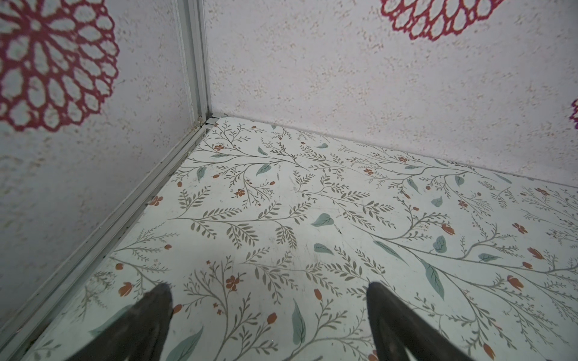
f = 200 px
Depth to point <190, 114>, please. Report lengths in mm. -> 441
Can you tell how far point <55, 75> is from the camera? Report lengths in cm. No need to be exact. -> 20
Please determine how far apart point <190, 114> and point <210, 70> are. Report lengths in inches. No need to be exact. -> 4
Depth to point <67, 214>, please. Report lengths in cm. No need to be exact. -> 23
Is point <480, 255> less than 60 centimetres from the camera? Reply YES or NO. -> YES.
